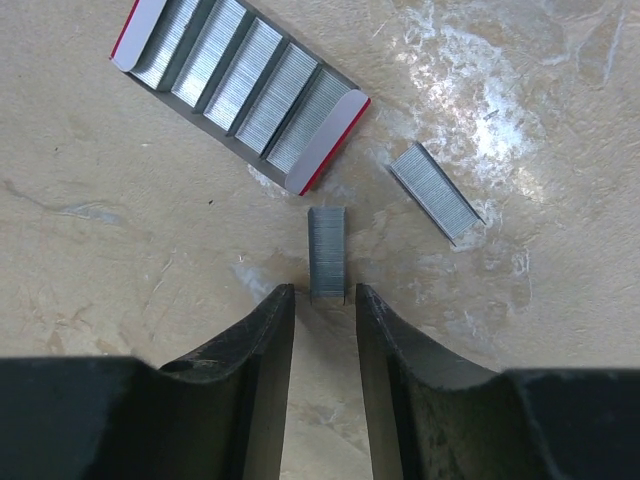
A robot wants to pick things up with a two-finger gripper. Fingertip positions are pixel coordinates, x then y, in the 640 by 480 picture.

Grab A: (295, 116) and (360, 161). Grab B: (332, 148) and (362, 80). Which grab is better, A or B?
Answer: A

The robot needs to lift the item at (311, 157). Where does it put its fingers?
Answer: [[288, 111], [364, 169]]

